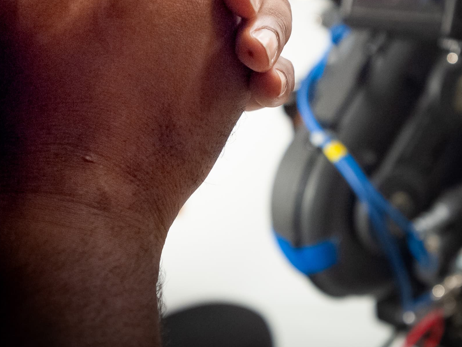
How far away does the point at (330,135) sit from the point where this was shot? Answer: About 103.4 centimeters.
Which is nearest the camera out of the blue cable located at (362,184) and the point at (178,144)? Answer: The point at (178,144).
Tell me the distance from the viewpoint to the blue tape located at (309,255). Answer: About 101.4 centimeters.
